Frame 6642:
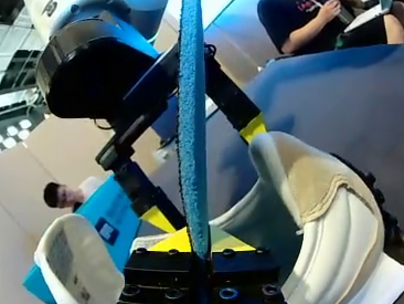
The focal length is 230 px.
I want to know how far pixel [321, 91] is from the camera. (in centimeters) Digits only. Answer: 36.0
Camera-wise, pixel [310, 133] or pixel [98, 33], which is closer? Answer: pixel [98, 33]
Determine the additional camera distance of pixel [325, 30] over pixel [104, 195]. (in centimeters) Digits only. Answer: 42.9
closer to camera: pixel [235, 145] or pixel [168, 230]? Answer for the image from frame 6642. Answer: pixel [168, 230]
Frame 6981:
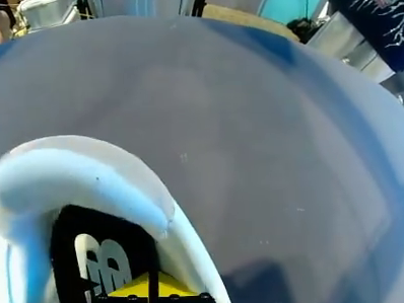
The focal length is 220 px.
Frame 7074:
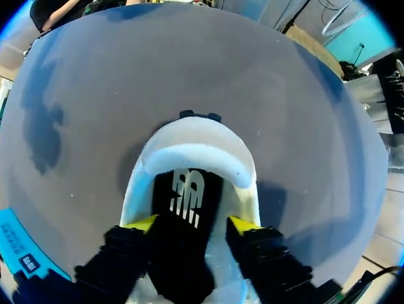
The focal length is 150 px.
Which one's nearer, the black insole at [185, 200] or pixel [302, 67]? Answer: black insole at [185, 200]
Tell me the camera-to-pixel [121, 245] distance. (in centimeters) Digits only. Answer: 5.8
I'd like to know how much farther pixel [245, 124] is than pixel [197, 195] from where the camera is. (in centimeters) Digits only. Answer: 5.5
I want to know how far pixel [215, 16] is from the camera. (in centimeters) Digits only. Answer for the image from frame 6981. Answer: 170.9
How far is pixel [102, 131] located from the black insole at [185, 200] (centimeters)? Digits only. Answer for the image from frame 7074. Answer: 14.4
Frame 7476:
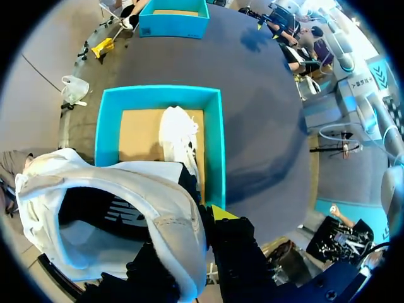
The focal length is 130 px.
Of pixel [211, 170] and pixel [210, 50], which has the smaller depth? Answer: pixel [211, 170]
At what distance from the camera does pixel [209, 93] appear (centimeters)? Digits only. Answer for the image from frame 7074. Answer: 17.4
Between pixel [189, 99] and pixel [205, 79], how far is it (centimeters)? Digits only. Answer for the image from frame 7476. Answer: 17.6
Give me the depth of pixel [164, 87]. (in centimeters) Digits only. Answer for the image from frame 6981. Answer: 20.3
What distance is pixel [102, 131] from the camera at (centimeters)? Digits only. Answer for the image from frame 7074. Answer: 16.3
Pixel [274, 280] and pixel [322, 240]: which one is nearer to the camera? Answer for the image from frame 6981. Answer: pixel [274, 280]
